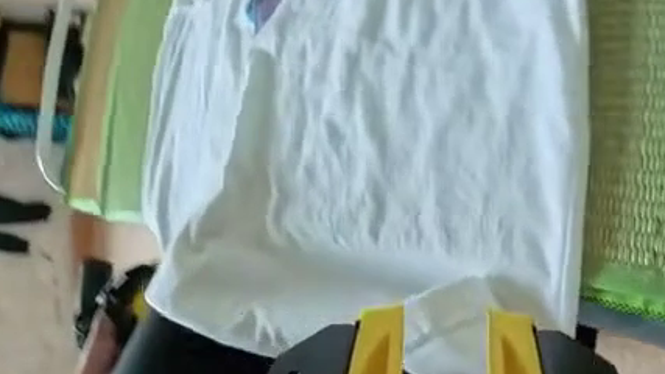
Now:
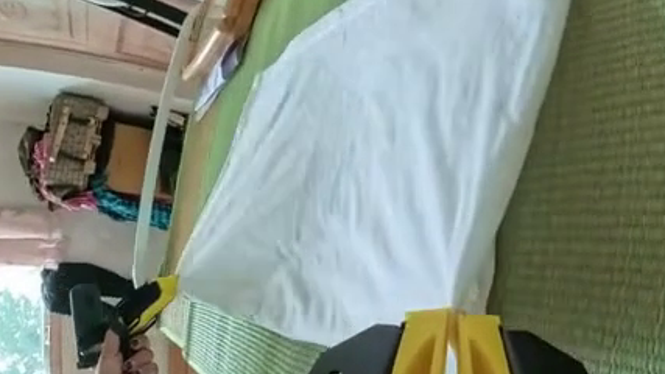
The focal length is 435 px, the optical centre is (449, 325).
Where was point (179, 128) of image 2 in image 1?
[79, 28]
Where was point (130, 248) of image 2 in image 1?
[29, 170]
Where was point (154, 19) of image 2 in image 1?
out of view
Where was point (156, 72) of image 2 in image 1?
out of view
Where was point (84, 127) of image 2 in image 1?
out of view
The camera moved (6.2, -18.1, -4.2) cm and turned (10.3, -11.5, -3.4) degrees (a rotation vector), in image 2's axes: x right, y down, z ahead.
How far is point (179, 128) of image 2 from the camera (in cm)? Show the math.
Same point in image 1: (79, 28)
Lens distortion: too large to triangulate
Depth ~ 204.4 cm
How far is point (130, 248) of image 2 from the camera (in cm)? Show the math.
Same point in image 1: (29, 170)
Lens distortion: too large to triangulate
Depth ~ 253.7 cm
